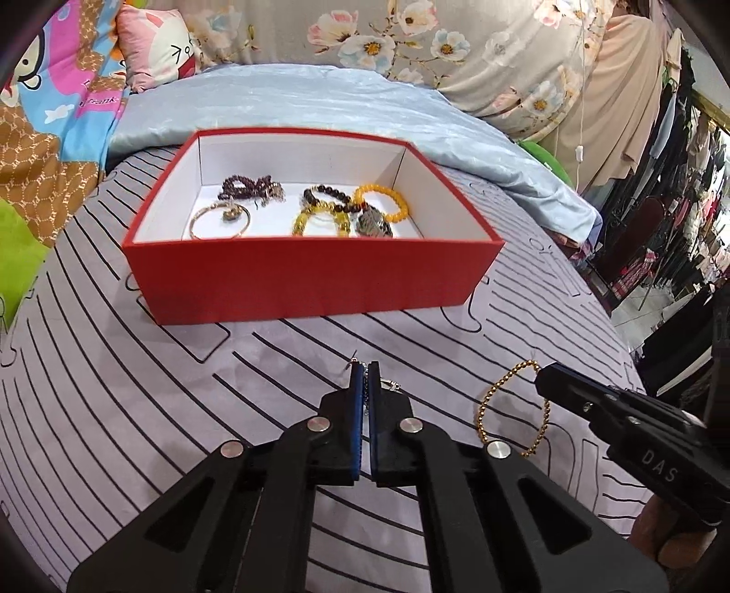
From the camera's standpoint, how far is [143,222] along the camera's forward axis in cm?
11.8

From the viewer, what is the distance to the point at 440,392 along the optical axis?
0.541 ft

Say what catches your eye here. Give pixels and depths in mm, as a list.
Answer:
- striped bedsheet (137, 411): 107 mm
- red box (310, 278): 148 mm

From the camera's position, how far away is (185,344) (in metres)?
0.142

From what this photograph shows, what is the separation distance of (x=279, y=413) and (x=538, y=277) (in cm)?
29.8

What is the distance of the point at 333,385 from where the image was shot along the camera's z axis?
15.3cm

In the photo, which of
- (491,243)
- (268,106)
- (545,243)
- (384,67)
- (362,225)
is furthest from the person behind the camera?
(384,67)

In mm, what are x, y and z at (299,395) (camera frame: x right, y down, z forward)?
(-36, 54, 144)

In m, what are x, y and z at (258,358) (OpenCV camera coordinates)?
(-0.062, 0.036, 0.151)

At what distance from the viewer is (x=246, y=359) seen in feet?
0.488

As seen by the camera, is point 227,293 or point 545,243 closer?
point 227,293

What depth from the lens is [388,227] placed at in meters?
0.246

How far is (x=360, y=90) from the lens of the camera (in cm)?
71.1

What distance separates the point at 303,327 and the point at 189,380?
0.079 metres

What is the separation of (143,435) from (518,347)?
26.7 centimetres

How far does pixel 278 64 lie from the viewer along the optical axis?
2.508 ft

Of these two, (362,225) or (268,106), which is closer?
(362,225)

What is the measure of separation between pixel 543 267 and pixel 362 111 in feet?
1.413
